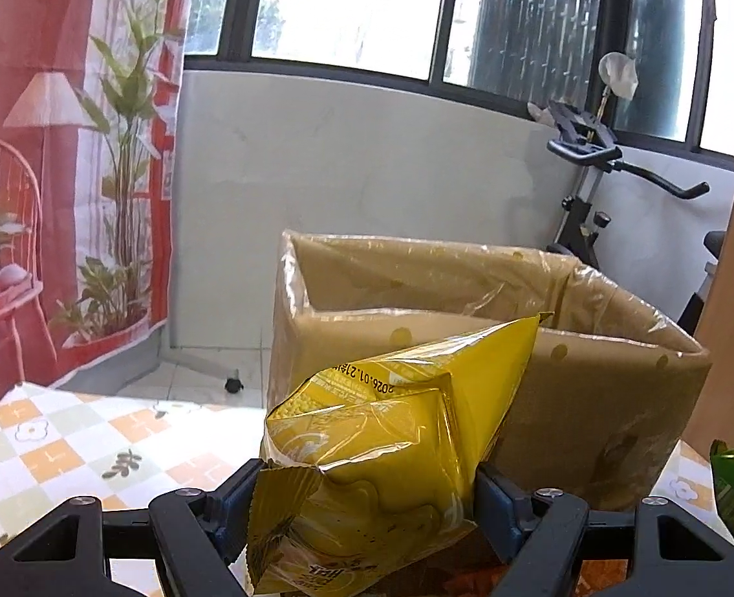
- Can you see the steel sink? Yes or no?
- No
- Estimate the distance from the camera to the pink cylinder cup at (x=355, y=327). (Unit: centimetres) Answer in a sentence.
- I can't tell, because I don't see any pink cylinder cup.
- What's the distance from my viewpoint to pixel (x=192, y=517) (centimetres)? Tell me briefly.
- Estimated at 8.4 centimeters.
- Locate a cardboard box and estimate the distance from the camera (centimetres).
- (x=592, y=408), 26.0 centimeters
- Would you say pixel (x=156, y=250) sits under 50 centimeters away from the camera? Yes or no?
- No
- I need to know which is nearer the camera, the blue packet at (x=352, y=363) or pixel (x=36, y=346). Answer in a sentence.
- I can't tell, because I don't see any blue packet.
